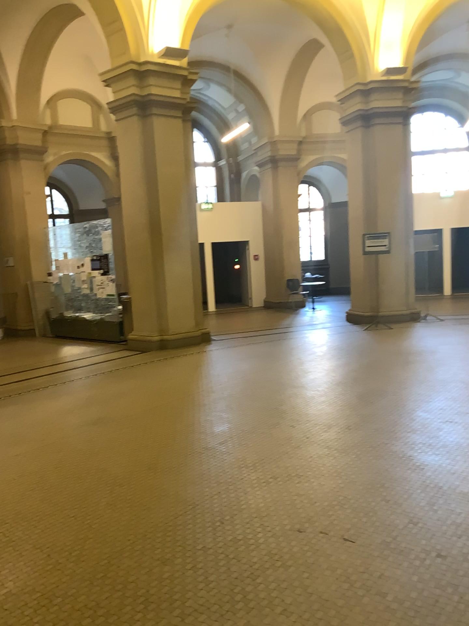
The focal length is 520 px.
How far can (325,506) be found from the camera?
3117 mm

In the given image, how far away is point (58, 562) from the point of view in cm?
268

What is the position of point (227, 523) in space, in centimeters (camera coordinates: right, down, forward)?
(-4, 125, 298)

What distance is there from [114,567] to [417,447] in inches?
93.6

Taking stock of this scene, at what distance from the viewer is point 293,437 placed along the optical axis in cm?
427

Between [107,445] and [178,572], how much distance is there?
6.28 feet

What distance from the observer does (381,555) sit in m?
2.59

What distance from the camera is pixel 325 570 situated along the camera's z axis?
251 cm

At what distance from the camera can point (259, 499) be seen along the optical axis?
326 centimetres

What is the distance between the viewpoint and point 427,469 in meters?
3.53

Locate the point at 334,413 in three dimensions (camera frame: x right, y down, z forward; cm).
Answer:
(93, 99, 479)

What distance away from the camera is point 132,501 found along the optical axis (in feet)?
10.8

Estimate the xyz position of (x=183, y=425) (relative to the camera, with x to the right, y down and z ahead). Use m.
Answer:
(-0.46, 1.08, 4.70)

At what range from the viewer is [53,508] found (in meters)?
3.27
